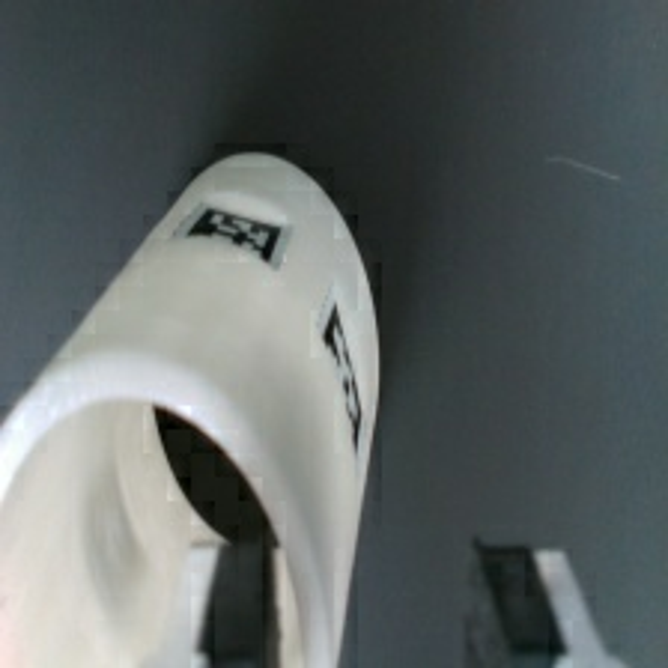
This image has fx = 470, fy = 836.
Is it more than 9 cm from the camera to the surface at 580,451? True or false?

true

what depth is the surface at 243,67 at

The depth is 16.2 cm.

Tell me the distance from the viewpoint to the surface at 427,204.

16.7 cm from the camera.

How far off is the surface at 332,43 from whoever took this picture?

16.1 cm.

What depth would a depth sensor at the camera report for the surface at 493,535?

I'd say 18.2 cm.

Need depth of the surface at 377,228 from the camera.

Depth: 16.8 cm.

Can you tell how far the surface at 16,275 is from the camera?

Somewhere near 17.3 cm.

